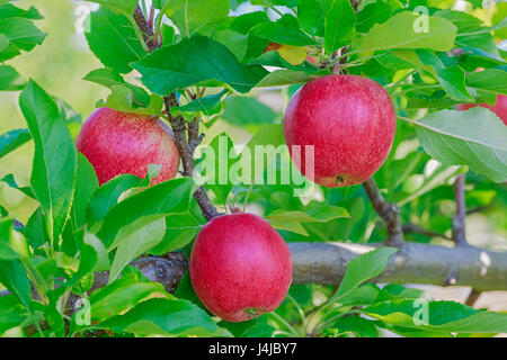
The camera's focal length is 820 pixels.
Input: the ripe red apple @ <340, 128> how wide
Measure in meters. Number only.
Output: 0.07
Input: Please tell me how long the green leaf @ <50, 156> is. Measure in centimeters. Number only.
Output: 10
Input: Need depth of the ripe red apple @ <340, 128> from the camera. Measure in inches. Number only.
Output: 21
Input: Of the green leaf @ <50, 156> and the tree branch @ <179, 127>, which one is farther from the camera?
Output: tree branch
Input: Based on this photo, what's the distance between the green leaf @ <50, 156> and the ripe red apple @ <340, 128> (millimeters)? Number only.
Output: 189
